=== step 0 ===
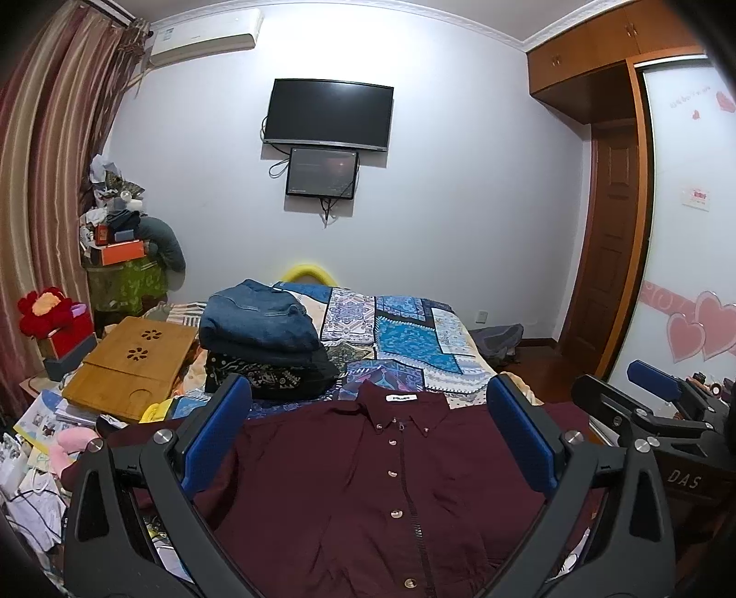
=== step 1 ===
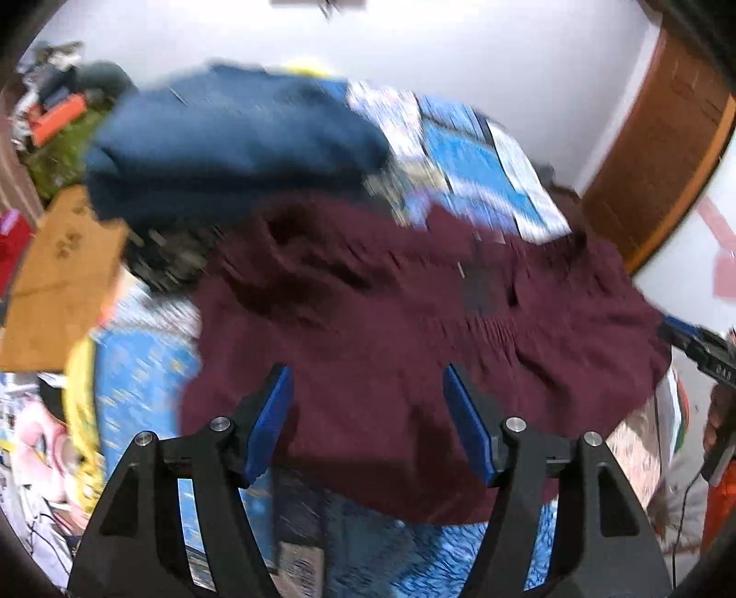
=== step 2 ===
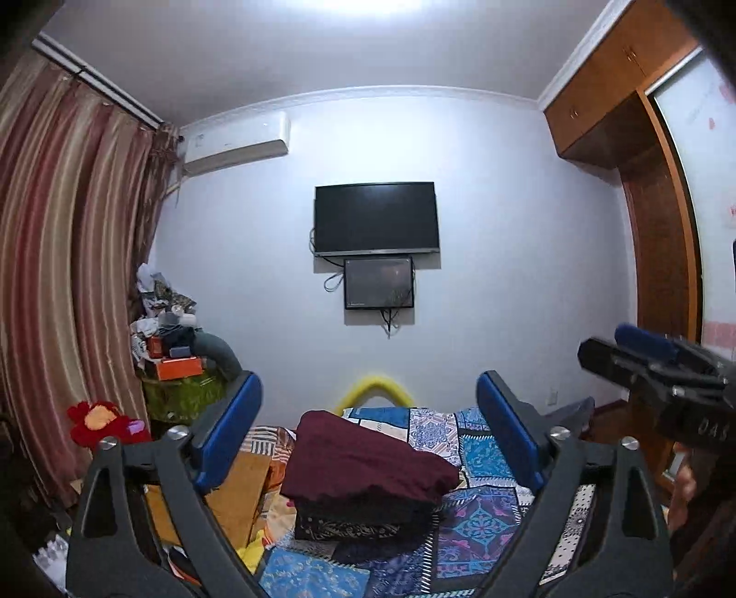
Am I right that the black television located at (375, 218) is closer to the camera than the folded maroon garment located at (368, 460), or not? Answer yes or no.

No.

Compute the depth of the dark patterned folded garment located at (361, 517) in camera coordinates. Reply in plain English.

Its depth is about 1.3 ft.

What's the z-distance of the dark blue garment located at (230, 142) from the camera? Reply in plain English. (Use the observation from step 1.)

Its depth is about 0.4 ft.

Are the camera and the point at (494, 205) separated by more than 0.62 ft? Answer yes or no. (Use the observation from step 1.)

Yes.

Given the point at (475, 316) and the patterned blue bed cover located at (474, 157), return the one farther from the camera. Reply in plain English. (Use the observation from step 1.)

The patterned blue bed cover located at (474, 157) is more distant.

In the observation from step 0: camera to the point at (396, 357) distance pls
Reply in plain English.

Close to 2.3 ft.

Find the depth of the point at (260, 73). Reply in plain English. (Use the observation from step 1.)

About 0.8 ft.

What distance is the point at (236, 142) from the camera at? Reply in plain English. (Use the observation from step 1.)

Approximately 0.4 ft.

